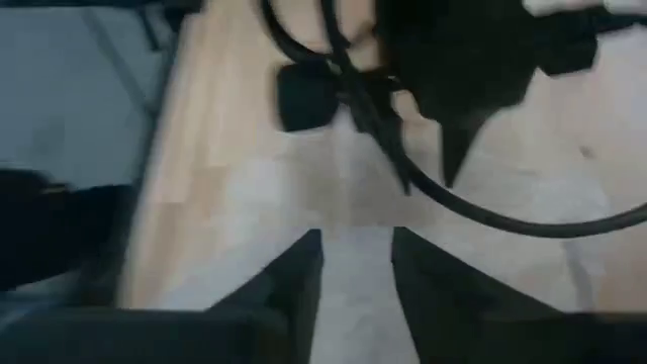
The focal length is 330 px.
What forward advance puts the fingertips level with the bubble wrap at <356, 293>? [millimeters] Estimated 130 millimeters.
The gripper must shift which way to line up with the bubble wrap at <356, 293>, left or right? My answer: right.
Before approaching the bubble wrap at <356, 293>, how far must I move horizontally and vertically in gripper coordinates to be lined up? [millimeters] It's 16 millimeters right and 128 millimeters down in the gripper's frame.
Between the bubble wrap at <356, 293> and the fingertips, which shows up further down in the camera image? In the camera image, the bubble wrap at <356, 293> appears further down.
